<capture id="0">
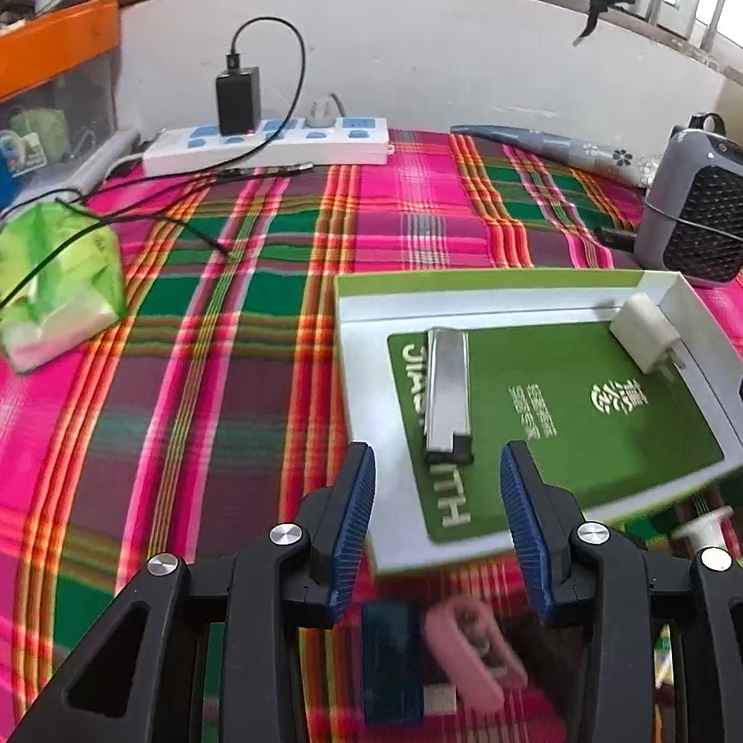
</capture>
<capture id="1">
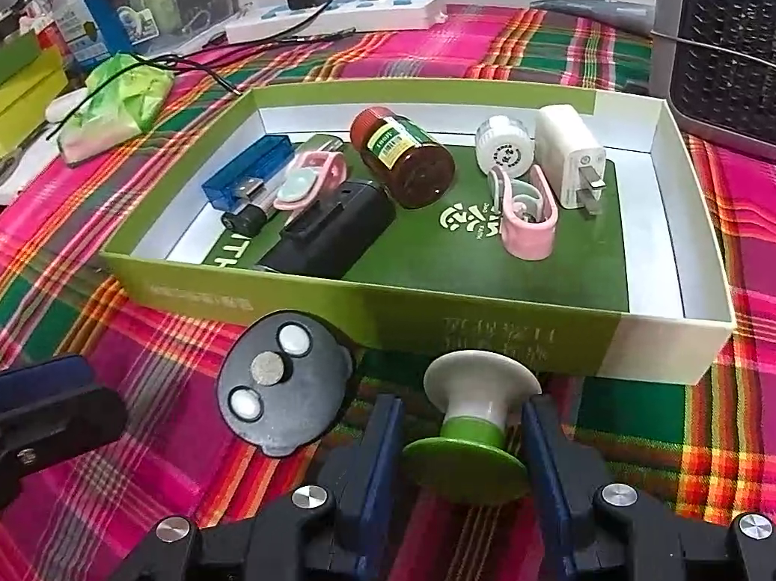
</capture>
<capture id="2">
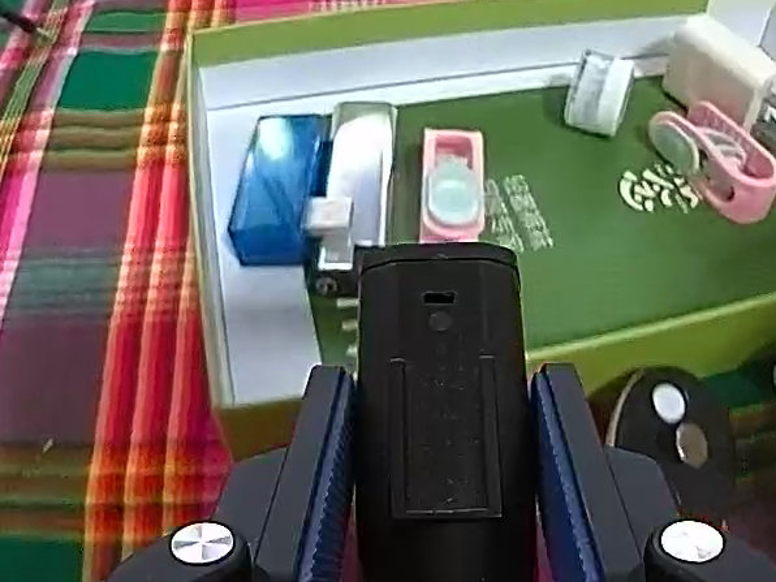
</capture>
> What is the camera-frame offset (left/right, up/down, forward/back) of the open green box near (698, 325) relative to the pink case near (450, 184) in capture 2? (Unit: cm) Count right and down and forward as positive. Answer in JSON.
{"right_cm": 5.9, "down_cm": 3.4, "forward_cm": -4.7}
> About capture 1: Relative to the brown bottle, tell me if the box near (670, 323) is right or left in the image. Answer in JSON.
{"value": "right"}
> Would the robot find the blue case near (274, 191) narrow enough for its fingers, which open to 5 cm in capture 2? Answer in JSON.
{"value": true}
